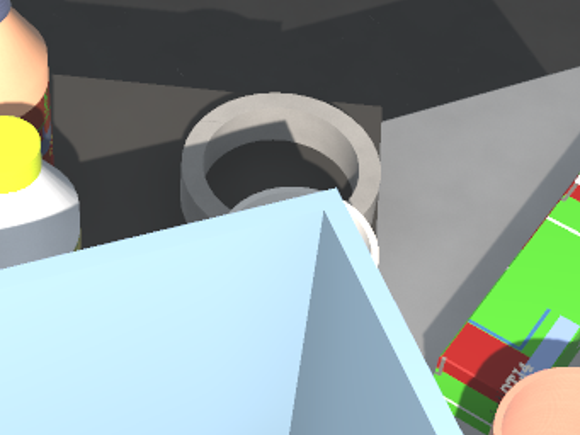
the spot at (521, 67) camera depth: 180 centimeters
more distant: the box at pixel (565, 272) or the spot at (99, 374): the box at pixel (565, 272)
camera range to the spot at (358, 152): 77 centimeters
